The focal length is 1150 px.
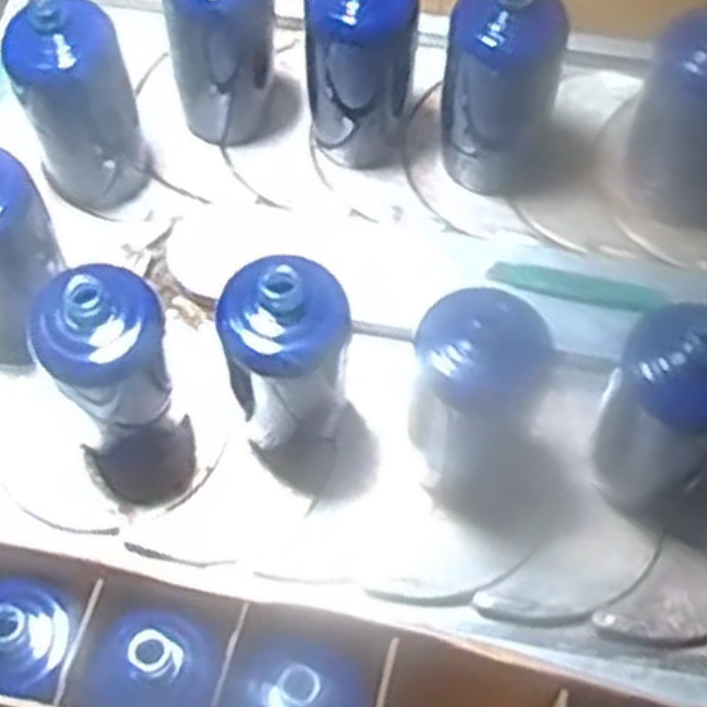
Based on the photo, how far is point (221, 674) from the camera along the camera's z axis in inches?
25.59

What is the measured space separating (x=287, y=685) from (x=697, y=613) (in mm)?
269

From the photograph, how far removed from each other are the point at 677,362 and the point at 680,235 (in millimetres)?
241

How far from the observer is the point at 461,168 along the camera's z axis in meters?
0.909

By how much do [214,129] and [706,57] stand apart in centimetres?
37.8

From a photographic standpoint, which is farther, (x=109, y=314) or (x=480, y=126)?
(x=480, y=126)

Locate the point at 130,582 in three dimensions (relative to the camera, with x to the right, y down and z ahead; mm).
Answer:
(-130, 134, 674)

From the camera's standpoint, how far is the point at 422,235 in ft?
2.938

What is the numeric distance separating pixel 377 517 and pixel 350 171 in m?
0.287

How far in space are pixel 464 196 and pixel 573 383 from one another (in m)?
0.190

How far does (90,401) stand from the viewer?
2.511ft

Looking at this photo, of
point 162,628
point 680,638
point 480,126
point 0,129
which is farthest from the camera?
point 0,129

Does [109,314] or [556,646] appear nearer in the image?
[109,314]

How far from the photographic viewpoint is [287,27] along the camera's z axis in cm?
92.3

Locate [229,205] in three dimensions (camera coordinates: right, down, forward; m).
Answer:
(-0.098, -0.117, 0.901)

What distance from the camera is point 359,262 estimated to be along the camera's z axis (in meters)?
0.876

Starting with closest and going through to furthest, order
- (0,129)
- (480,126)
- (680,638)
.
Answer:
(680,638) → (480,126) → (0,129)

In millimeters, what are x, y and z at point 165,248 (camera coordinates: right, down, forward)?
(-146, -81, 884)

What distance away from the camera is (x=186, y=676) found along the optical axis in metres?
0.652

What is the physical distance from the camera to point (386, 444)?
0.827m

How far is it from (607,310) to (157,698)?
41.9 centimetres

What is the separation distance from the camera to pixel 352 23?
80.9 centimetres

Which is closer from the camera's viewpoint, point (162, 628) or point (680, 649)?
point (162, 628)
